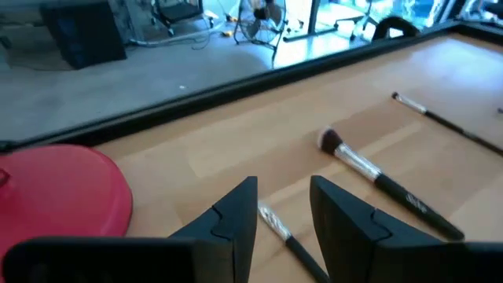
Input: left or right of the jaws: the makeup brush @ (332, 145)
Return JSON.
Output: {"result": "right"}
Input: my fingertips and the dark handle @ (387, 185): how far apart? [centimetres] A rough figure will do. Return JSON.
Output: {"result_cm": 16}
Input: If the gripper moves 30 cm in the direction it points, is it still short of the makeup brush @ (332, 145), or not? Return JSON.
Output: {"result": false}
